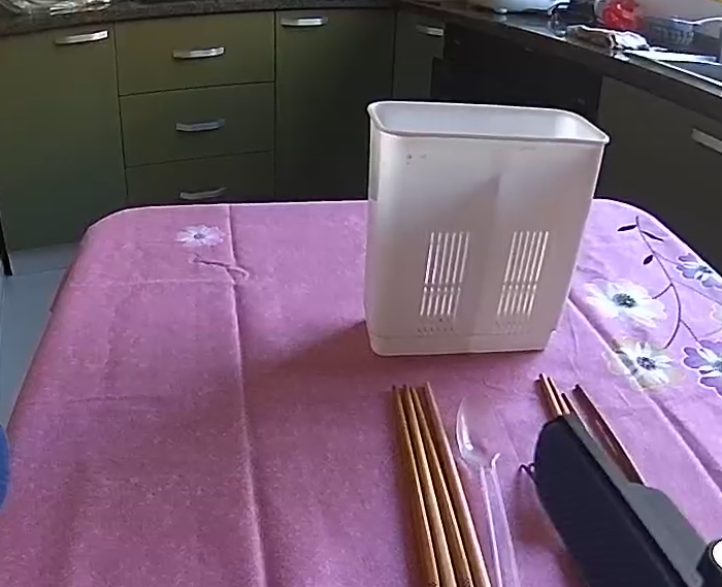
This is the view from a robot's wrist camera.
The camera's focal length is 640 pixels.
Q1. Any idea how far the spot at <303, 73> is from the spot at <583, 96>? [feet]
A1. 3.0

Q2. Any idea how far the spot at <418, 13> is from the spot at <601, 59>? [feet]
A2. 2.5

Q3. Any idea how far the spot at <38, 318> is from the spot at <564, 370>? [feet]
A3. 5.2

